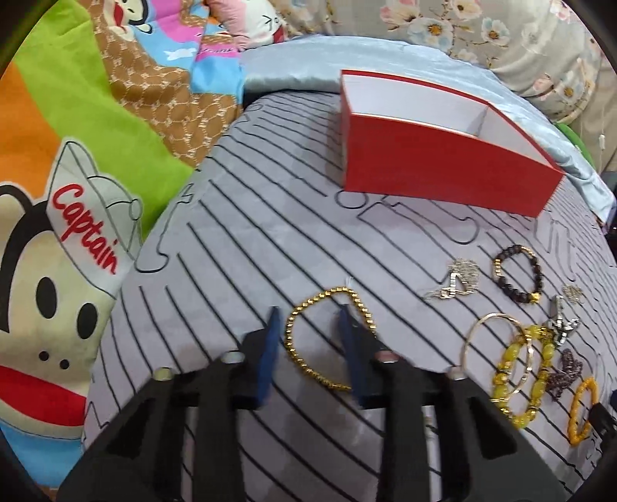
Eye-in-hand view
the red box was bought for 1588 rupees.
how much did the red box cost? the red box cost 1588 rupees.
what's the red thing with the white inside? it's an open box.
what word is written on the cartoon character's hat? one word captain
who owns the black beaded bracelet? can't tell from the photo
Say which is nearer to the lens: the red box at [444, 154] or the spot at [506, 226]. the red box at [444, 154]
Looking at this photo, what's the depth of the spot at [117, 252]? 15.2 centimetres
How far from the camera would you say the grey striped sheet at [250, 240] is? 15.3 centimetres
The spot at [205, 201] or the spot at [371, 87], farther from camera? the spot at [371, 87]
